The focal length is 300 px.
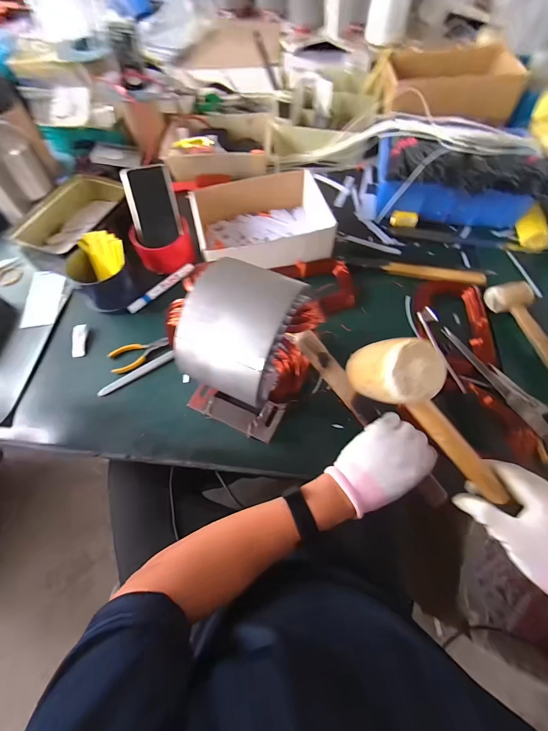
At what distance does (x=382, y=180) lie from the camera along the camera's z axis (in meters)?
0.586

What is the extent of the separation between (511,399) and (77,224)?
0.904 meters

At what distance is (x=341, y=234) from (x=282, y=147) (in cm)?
29.6

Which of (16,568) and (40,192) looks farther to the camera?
(16,568)

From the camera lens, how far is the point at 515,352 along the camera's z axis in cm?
49.3

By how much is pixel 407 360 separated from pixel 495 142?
2.133 ft

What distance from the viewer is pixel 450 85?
0.802m

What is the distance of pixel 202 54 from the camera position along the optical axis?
4.055ft

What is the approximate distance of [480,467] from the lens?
0.294m

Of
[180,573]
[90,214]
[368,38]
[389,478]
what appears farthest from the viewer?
[368,38]

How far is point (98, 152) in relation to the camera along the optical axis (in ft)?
2.334

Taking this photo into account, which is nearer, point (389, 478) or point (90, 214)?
point (389, 478)

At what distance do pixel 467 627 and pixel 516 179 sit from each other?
869 millimetres

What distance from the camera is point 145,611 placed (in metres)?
0.257

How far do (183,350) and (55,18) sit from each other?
1415 mm

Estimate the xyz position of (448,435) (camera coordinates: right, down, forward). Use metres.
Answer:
(0.171, 0.068, 0.289)

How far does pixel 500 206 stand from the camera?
0.559 m

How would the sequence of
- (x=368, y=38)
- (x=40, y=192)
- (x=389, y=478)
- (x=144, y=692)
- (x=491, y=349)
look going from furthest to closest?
(x=368, y=38), (x=40, y=192), (x=491, y=349), (x=389, y=478), (x=144, y=692)

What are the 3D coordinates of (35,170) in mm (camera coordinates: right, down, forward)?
(-471, -384, 584)

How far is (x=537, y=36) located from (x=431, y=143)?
694mm

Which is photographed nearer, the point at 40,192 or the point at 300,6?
the point at 40,192

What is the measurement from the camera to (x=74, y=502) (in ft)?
3.590

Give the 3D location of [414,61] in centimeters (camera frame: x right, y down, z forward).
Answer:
(39.6, -85.8, 83.4)
